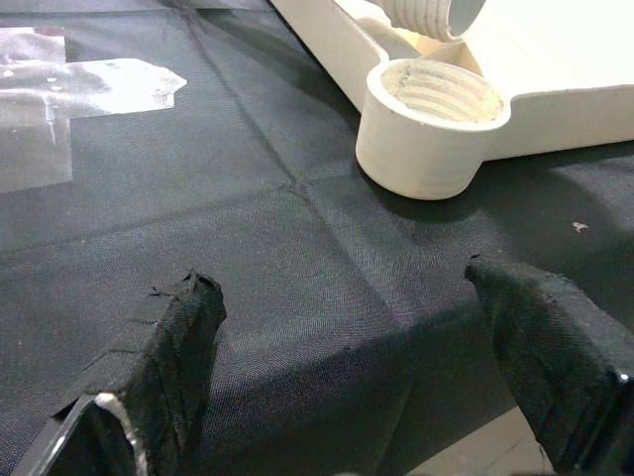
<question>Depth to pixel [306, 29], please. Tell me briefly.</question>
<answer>The camera's distance to pixel [306, 29] comes out to 9 inches.</answer>
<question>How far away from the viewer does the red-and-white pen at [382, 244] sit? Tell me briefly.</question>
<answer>The camera can't see the red-and-white pen from here.</answer>
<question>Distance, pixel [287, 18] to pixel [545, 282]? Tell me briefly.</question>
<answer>distance from pixel [287, 18] to pixel [545, 282] is roughly 10 inches</answer>
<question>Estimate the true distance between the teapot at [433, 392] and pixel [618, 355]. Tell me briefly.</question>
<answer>I can't find the teapot in this picture.</answer>
